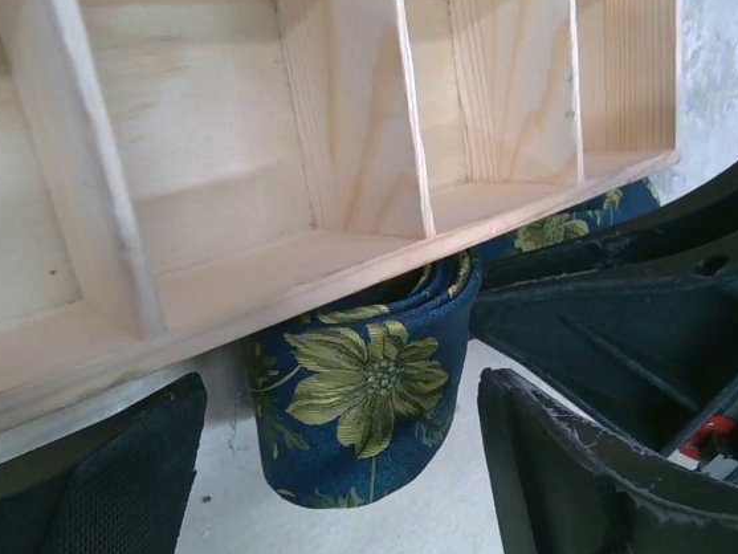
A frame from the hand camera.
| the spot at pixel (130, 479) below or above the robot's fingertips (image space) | Below. |
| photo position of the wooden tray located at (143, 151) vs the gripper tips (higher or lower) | Higher. |
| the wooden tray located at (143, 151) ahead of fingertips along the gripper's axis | 50 millimeters. |
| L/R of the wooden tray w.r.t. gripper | Left. |
